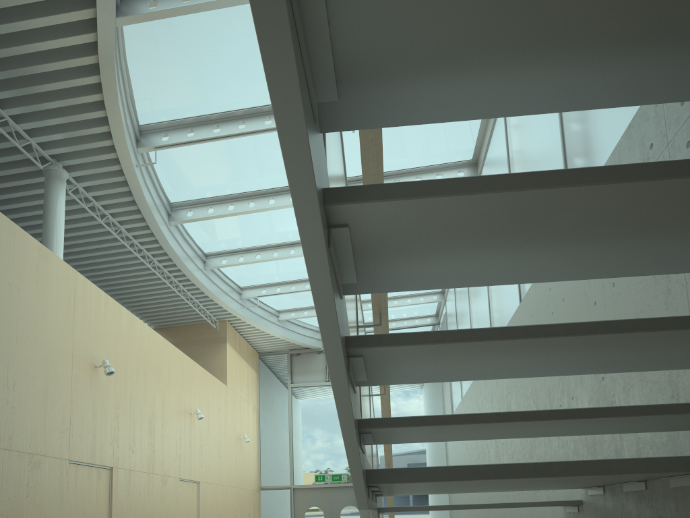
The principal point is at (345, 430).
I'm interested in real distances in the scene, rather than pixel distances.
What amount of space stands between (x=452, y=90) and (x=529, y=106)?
17 cm

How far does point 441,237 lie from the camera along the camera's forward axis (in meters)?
1.31

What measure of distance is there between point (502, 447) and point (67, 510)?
5.01 meters

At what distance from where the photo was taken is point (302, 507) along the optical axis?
1443cm

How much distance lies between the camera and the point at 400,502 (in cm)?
1420

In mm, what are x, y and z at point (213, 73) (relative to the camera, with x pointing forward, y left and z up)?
(5875, 1352, 3657)

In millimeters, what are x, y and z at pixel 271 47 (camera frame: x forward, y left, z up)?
(823, 105, 550)

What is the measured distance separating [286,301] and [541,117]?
8384mm

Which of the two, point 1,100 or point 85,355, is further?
point 85,355

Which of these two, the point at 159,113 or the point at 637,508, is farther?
the point at 159,113

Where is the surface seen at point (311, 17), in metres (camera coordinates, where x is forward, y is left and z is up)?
(0.89, 0.05, 0.64)

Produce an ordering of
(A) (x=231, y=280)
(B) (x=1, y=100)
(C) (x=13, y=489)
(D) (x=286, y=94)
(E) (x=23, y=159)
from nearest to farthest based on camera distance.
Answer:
1. (D) (x=286, y=94)
2. (C) (x=13, y=489)
3. (B) (x=1, y=100)
4. (E) (x=23, y=159)
5. (A) (x=231, y=280)

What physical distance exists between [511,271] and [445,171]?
738 cm

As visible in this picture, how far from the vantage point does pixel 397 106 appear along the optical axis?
1103 millimetres

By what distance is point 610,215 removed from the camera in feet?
4.04

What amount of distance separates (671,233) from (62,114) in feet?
20.0

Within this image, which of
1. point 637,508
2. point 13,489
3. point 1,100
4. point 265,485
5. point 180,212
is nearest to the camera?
point 637,508

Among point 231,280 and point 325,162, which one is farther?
point 231,280

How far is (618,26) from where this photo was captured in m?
0.94

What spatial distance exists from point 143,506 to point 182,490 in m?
1.53

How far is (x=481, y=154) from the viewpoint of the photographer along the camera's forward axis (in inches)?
302

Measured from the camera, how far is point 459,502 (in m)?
12.0

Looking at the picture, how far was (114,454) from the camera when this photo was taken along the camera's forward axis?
6875 mm
